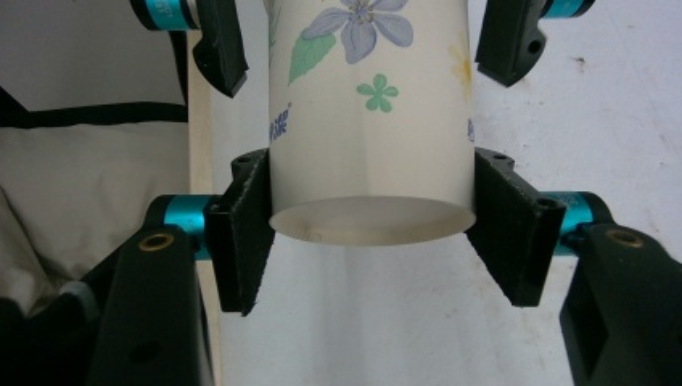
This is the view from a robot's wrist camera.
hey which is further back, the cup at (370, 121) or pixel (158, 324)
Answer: The cup at (370, 121)
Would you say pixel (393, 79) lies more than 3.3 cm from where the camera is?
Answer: Yes
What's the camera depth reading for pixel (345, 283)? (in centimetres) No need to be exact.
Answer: 19 cm
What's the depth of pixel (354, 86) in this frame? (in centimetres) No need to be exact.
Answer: 8 cm
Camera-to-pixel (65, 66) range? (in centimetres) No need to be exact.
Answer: 94 cm
